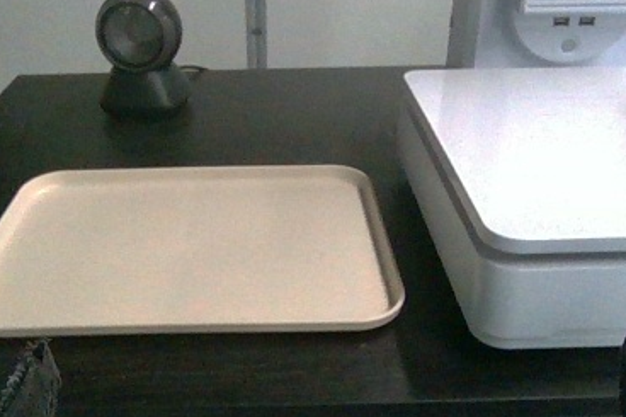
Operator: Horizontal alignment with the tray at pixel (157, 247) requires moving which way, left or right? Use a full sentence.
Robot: The lateral correction needed for the tray at pixel (157, 247) is to the left.
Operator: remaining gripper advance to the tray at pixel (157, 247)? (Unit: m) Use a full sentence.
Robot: Along the tool axis, the tray at pixel (157, 247) sits beyond the tool tip by 0.365 m.
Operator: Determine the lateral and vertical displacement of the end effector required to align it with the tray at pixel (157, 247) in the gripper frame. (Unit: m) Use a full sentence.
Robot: The in-plane displacement from the gripper axis to the tray at pixel (157, 247) amounts to 0.095 m left and 0.216 m down.
